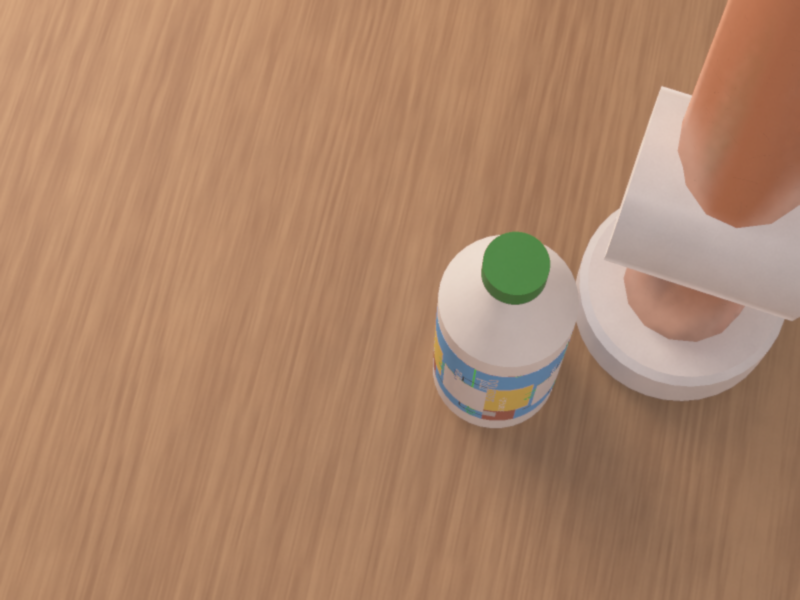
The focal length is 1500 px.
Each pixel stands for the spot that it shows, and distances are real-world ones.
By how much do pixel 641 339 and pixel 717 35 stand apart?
0.218m

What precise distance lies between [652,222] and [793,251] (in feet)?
0.201

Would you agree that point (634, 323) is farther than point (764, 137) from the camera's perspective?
Yes

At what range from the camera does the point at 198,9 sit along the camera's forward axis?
883 mm

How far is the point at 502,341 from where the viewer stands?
68.6 cm

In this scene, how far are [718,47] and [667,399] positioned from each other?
0.843 ft

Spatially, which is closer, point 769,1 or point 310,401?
point 769,1

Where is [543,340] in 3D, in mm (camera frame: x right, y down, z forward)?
(66, 19, 690)

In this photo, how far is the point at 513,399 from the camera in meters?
0.748

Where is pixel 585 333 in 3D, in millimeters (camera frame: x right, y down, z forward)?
(99, 18, 801)

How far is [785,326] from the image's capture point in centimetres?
81.8

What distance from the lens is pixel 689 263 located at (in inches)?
26.23

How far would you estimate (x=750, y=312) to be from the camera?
784mm

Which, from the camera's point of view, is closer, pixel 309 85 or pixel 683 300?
pixel 683 300

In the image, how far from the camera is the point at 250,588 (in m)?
0.769

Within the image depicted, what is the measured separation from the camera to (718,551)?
77.7cm

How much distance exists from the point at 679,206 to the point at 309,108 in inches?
11.05
